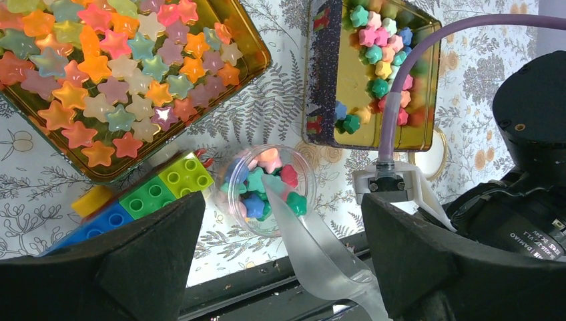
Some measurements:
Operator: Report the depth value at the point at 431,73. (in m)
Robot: 0.373 m.
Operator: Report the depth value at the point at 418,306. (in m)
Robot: 0.086 m.
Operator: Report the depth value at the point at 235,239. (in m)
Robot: 0.301 m.
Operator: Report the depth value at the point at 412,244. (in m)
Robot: 0.090 m.
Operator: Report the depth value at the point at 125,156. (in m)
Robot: 0.235 m.
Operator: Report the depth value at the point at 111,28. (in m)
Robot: 0.225 m.
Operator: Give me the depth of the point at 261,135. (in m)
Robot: 0.307 m.
